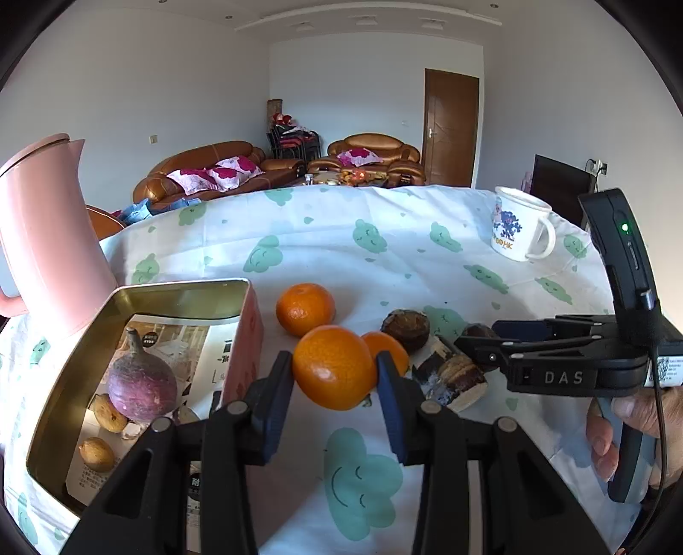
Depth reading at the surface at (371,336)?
Looking through the camera, the surface at (371,336) is about 171 mm away.
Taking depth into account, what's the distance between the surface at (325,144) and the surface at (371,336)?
In the real scene, the surface at (325,144) and the surface at (371,336) are separated by 4434 mm, point to point.
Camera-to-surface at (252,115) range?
Measured from the camera, the surface at (252,115) is 3296 mm away.
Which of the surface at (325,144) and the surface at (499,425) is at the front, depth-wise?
Of the surface at (325,144) and the surface at (499,425), the camera is closer to the surface at (499,425).
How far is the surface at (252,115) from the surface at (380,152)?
The direct distance between the surface at (252,115) and the surface at (380,152) works out to 2115 mm.
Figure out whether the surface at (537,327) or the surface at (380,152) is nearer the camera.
Between the surface at (380,152) and the surface at (537,327), the one closer to the camera is the surface at (537,327).
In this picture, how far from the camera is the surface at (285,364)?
In camera coordinates, the surface at (285,364) has a depth of 105 mm.
